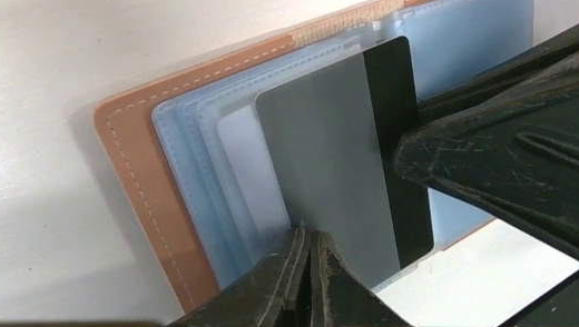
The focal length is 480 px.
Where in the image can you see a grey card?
[325, 169]

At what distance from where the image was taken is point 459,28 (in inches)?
6.69

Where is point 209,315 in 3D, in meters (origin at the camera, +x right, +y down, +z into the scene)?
(-0.013, 0.025, 0.081)

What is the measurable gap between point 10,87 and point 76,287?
0.06m

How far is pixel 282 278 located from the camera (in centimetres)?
10.0

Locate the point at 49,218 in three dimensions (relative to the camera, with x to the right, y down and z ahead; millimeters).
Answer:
(-61, 14, 126)

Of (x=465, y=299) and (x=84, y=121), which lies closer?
(x=84, y=121)

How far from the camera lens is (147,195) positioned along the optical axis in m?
0.13

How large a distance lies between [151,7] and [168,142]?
0.03 metres

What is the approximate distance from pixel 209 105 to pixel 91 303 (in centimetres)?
6.4

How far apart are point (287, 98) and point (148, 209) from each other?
0.05 meters

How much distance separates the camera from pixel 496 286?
230 millimetres

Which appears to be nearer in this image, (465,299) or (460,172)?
(460,172)

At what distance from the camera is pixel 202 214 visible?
0.14 m

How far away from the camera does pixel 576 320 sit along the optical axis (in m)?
0.28

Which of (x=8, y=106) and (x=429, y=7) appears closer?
(x=8, y=106)

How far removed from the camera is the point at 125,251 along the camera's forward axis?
0.14 meters

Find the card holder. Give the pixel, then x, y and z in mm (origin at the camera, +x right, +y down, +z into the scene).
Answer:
(147,169), at (-38, 2, 132)

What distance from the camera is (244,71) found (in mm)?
137
